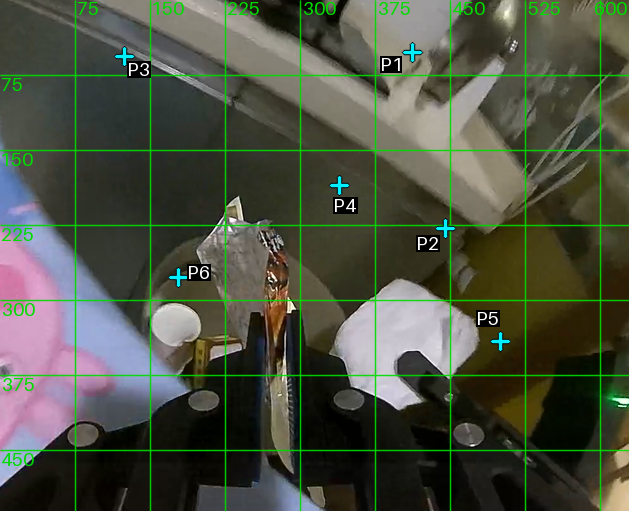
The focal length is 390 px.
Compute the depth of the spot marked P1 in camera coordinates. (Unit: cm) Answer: 81 centimeters
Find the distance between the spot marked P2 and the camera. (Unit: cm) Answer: 50 centimeters
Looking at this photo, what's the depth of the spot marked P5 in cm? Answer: 45 centimeters
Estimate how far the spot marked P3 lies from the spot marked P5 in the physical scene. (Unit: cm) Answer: 55 centimeters
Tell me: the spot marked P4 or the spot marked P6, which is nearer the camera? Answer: the spot marked P6
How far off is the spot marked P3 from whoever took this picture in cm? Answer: 34 centimeters
